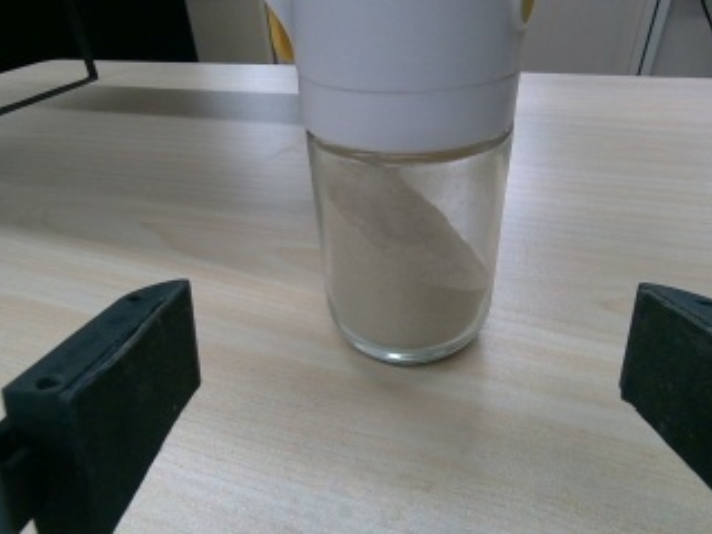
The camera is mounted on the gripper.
the surface at <457, 250> depth (from camera) (inches) ... 6.2
the surface at <72, 183> camera range (inches) ... 13.7
measured depth of the surface at <16, 105> (inches) ... 20.3
distance camera to the surface at <559, 170> (inches) ... 12.9
